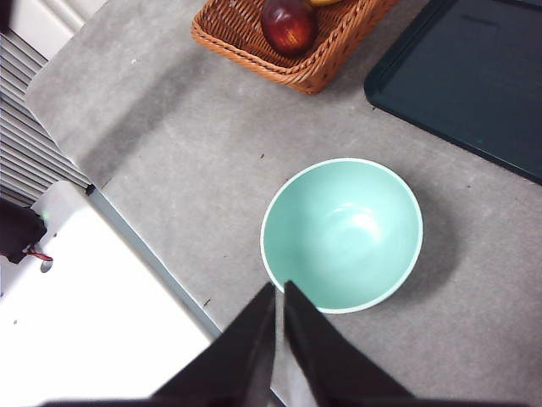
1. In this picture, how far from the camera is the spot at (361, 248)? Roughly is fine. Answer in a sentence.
From where the picture was taken, the spot at (361, 248) is about 32 centimeters away.
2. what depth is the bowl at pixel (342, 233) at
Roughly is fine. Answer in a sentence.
From where the picture was taken, the bowl at pixel (342, 233) is about 33 centimeters away.
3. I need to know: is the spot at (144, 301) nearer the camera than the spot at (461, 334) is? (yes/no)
No.
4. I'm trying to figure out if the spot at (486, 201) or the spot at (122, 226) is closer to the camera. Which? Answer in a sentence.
Comparing the spot at (486, 201) and the spot at (122, 226), the smaller distance from the camera belongs to the spot at (486, 201).
